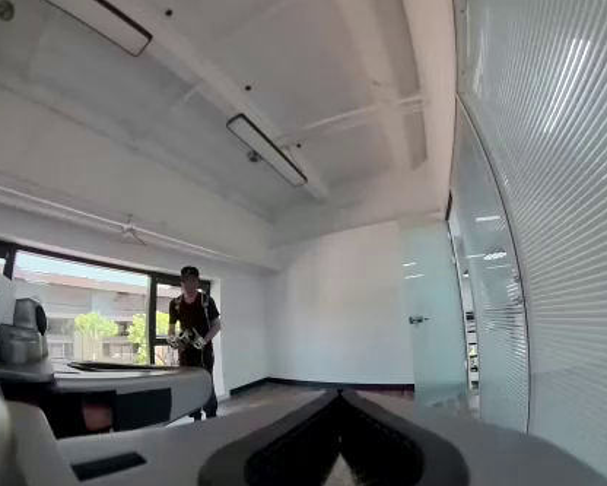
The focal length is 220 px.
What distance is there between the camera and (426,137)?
272.7 centimetres

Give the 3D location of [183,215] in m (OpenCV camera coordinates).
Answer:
(-1.596, -0.398, 2.870)

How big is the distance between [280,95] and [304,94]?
0.813 ft

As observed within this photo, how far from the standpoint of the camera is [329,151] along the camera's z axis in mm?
3150

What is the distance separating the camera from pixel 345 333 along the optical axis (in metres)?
3.034

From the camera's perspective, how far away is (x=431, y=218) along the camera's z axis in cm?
261.8

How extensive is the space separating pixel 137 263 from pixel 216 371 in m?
1.782

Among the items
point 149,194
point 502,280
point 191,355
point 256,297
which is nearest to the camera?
point 502,280

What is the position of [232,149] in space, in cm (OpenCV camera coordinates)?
(-94.8, -124.3, 290.5)

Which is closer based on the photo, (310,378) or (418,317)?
(418,317)

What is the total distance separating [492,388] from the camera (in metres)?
0.982

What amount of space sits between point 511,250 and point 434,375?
184.5 centimetres

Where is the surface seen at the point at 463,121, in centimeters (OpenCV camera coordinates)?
(98.4, -83.6, 115.2)

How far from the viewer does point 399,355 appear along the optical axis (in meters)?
2.547

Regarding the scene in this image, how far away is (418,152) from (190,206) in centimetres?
341.3

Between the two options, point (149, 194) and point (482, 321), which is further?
point (149, 194)

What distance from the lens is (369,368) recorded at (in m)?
2.689

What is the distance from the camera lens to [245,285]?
367.8 cm

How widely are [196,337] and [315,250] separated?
230.8cm

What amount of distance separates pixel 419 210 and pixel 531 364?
285.9 centimetres

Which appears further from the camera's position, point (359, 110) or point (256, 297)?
point (256, 297)

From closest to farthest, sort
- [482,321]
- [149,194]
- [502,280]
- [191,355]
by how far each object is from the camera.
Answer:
[502,280] → [482,321] → [191,355] → [149,194]

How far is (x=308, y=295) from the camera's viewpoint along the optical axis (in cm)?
352.6
